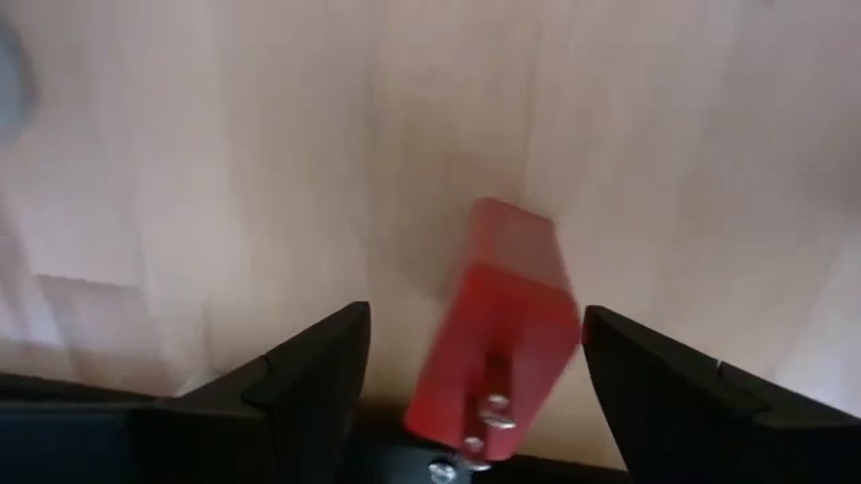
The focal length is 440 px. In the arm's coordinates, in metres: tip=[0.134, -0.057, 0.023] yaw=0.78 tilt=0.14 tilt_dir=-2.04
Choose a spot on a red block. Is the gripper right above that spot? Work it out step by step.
Red block: at (497, 330)
Spot straight below the gripper: (474, 322)
Gap right in the picture ≈ 0.005 m
Gap up in the picture ≈ 0.008 m
Picture right, in the arm's axes = (cos(yaw), sin(yaw)) = (cos(0.78), sin(0.78)) = (0.711, 0.703)
Picture up, in the arm's axes = (-sin(yaw), cos(yaw)) = (-0.703, 0.711)
Move = gap right × picture right + gap up × picture up = 0.005 × (0.711, 0.703) + 0.008 × (-0.703, 0.711) = (-0.002, 0.009) m
Target = tip + move = (0.134, -0.057) + (-0.002, 0.009) = (0.132, -0.048) m
Distance to move = √((-0.002)² + 0.009²) = 0.009 m
Lined up (within 0.02 m)? 0.009 < 0.02, so yes
